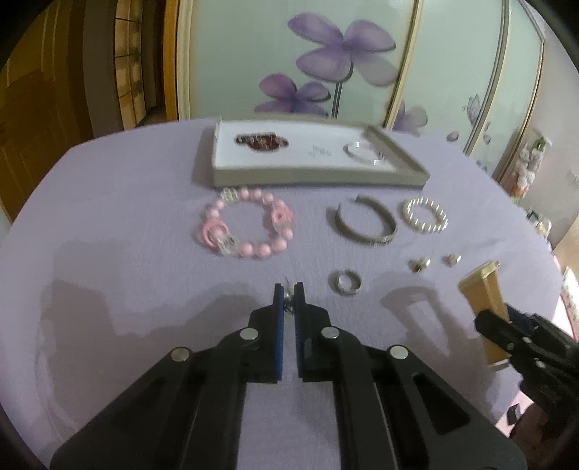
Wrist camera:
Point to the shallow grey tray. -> (318, 177)
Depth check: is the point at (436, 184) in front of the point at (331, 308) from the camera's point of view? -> No.
